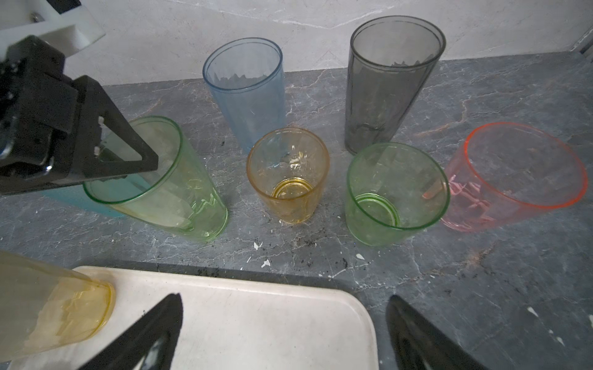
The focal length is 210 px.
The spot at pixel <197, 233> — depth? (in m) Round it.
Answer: 0.24 m
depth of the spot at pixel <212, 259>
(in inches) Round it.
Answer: 10 in
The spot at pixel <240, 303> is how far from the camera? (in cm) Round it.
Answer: 23 cm
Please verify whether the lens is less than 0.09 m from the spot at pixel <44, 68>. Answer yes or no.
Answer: No
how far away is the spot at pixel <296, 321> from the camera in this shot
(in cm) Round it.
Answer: 22 cm
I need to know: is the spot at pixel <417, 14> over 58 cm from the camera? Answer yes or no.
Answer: No
